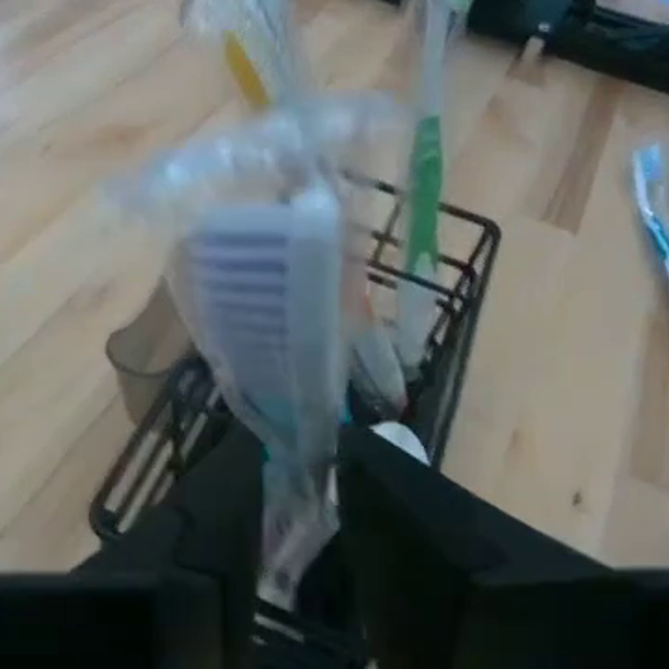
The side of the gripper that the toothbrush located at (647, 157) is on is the right.
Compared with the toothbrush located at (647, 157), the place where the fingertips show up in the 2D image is lower.
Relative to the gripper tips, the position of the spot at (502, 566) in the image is lower.
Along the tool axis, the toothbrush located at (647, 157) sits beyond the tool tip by 33 cm.
